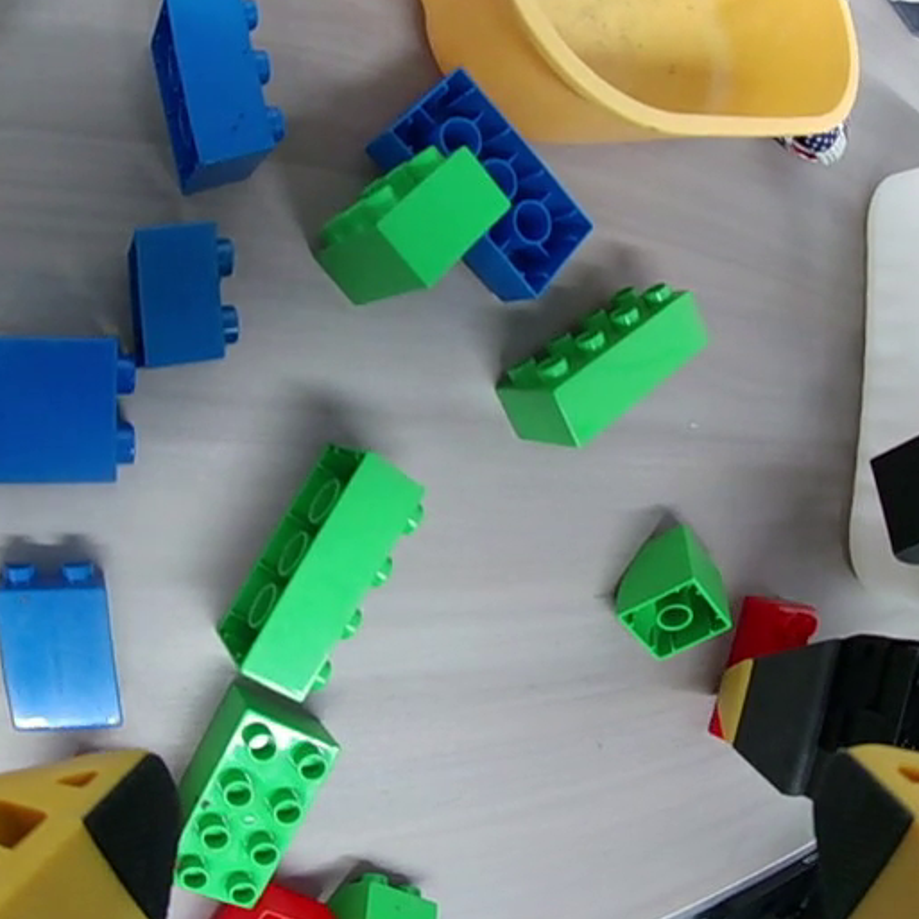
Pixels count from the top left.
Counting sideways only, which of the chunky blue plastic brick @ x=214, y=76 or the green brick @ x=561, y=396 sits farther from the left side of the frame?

the green brick

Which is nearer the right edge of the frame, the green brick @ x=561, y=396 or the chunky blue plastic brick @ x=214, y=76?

the green brick

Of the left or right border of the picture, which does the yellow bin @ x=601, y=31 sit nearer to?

right

